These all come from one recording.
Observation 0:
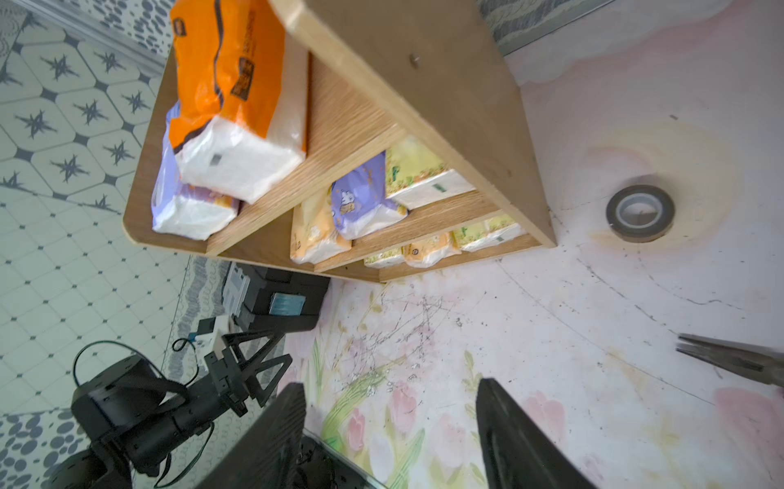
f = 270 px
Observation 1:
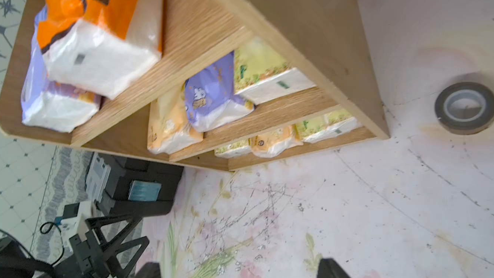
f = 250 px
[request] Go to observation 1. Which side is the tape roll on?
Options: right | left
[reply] right
